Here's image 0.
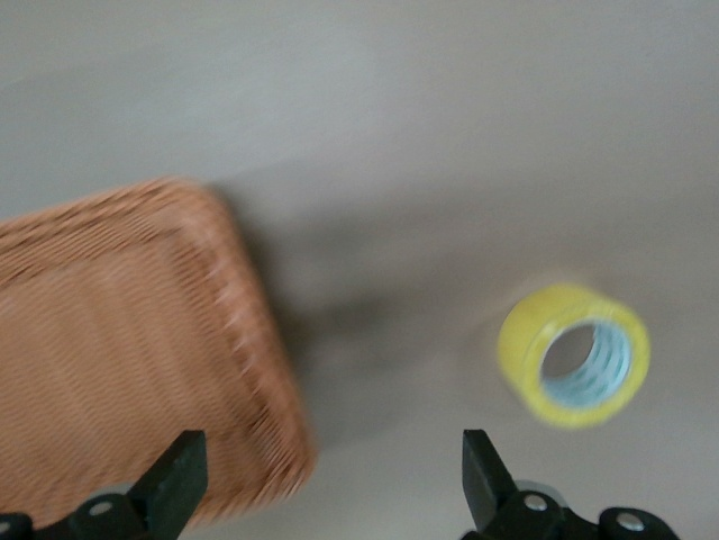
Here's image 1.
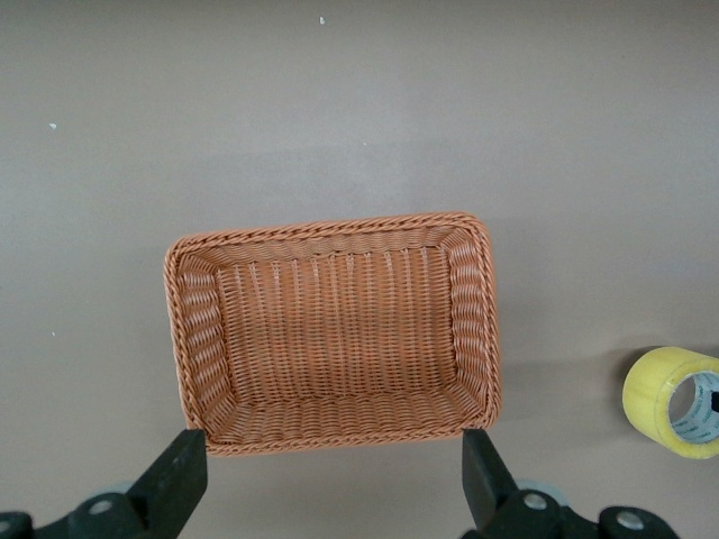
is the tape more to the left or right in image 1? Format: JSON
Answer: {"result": "right"}
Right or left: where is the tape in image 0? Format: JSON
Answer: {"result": "right"}
